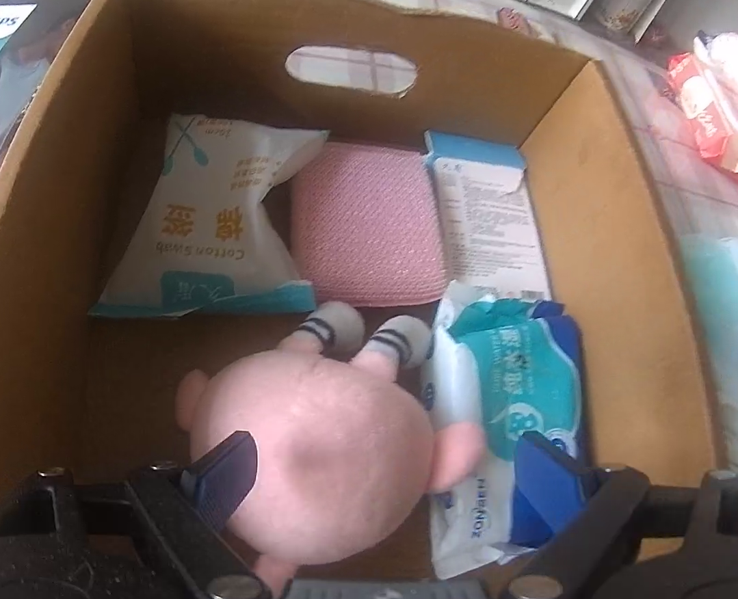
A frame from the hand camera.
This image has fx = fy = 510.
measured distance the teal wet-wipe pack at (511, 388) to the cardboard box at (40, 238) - 22 centimetres
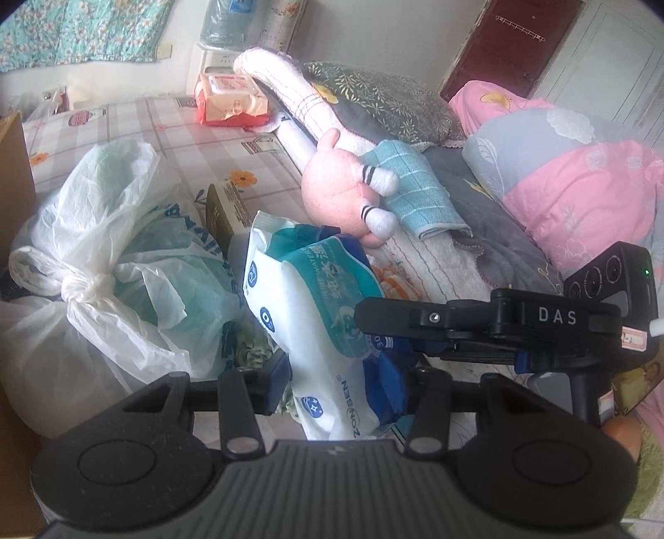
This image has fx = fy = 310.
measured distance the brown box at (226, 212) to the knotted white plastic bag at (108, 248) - 12 centimetres
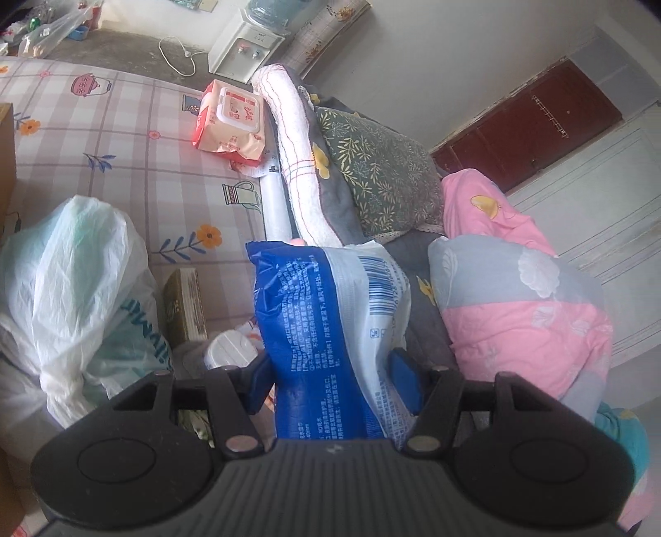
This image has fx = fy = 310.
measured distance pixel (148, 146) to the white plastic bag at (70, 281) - 29 centimetres
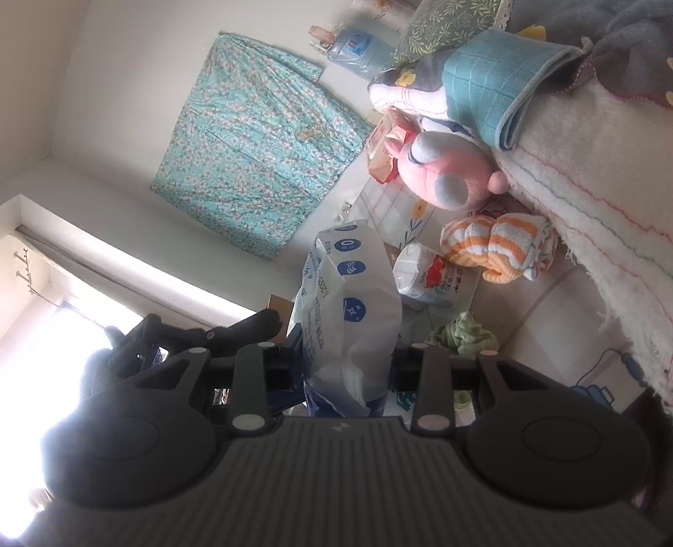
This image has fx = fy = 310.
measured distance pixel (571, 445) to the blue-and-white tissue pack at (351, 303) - 8 centimetres
